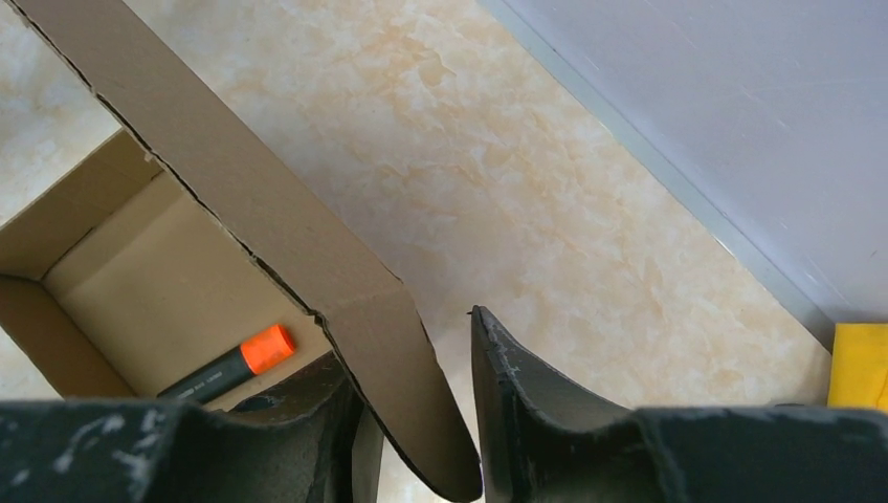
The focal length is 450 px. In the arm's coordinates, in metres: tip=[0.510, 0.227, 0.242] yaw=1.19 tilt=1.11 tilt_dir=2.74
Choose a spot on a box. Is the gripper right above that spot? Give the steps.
Box: at (180, 248)
Going straight down, the gripper lands at: (424, 347)
Offset right in the image ≈ -0.202 m
Offset up in the image ≈ 0.077 m
Image right, in the arm's axes = (cos(yaw), sin(yaw)) = (cos(1.19), sin(1.19)) = (0.372, 0.928)
Image up, in the arm's axes = (-sin(yaw), cos(yaw)) = (-0.928, 0.372)
Move = offset right × image right + offset up × image up = -0.202 × (0.372, 0.928) + 0.077 × (-0.928, 0.372) = (-0.147, -0.159) m
Goal = tip + move = (0.510, 0.227) + (-0.147, -0.159) = (0.363, 0.068) m
Length of the move = √((-0.147)² + (-0.159)²) = 0.217 m
Lined up (within 0.02 m)? 0.217 ≥ 0.02, so no
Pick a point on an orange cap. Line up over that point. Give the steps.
Orange cap: at (269, 346)
Going straight down, the gripper lands at: (424, 347)
Offset right in the image ≈ -0.116 m
Offset up in the image ≈ -0.001 m
Image right, in the arm's axes = (cos(yaw), sin(yaw)) = (cos(1.19), sin(1.19)) = (0.372, 0.928)
Image up, in the arm's axes = (-sin(yaw), cos(yaw)) = (-0.928, 0.372)
Move = offset right × image right + offset up × image up = -0.116 × (0.372, 0.928) + (-0.001) × (-0.928, 0.372) = (-0.042, -0.108) m
Goal = tip + move = (0.510, 0.227) + (-0.042, -0.108) = (0.468, 0.119) m
Length of the move = √((-0.042)² + (-0.108)²) = 0.116 m
Lined up to begin with (within 0.02 m)? 0.116 ≥ 0.02, so no
